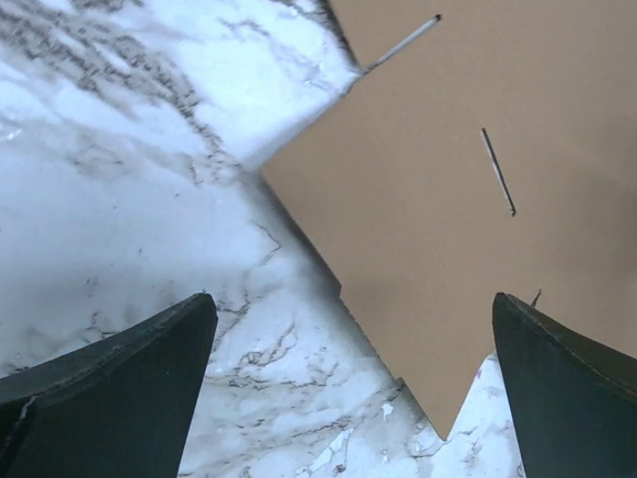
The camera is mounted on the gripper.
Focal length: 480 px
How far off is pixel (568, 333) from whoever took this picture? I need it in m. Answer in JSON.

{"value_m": 0.101}

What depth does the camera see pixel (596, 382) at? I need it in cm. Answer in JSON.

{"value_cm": 7.5}

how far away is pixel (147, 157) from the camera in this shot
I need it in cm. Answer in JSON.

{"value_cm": 17.0}

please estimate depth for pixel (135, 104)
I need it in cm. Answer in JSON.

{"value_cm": 16.6}

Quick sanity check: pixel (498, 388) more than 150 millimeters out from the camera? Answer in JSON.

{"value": true}

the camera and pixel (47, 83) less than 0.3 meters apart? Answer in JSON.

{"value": true}

